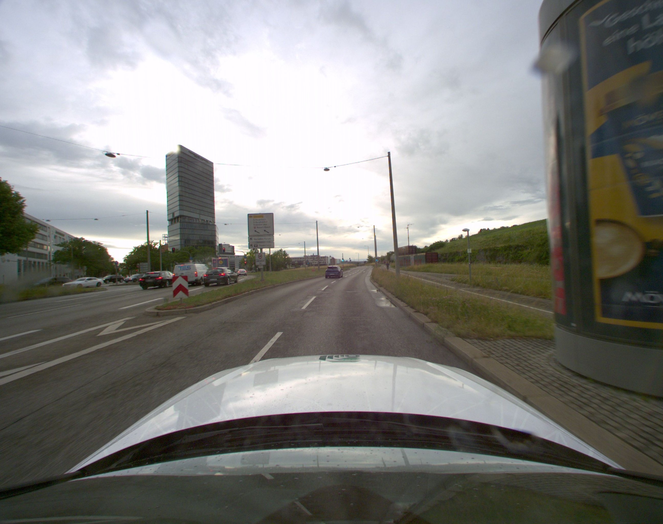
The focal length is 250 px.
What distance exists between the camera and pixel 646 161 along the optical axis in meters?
2.51

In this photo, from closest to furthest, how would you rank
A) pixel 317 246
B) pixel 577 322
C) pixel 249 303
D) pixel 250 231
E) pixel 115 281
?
pixel 577 322 → pixel 249 303 → pixel 250 231 → pixel 115 281 → pixel 317 246

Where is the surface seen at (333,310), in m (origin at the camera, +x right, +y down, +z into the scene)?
(-0.07, 1.54, 7.74)

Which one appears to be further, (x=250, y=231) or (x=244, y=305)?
(x=250, y=231)

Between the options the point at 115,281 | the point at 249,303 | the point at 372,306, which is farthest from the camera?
the point at 115,281

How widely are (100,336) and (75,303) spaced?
953 cm

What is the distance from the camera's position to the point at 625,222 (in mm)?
2609

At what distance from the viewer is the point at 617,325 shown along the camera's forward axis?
8.59ft

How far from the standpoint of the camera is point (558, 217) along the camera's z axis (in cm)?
314

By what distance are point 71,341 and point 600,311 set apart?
8616 mm

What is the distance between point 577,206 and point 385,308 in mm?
5664

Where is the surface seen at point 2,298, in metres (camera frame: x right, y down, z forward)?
(-21.38, 2.43, 15.92)

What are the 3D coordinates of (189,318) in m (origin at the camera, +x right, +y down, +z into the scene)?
(-4.03, 1.58, 6.83)

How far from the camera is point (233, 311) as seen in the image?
7778mm

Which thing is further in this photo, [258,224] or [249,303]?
[258,224]

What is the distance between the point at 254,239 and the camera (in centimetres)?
2022

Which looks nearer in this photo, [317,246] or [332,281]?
[332,281]

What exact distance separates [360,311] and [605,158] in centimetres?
592

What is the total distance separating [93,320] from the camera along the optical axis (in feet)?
23.4

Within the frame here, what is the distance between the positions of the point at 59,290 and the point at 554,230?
3059 centimetres

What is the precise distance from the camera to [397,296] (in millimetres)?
9641

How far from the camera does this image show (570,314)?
3029mm

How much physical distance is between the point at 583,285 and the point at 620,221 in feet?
2.47
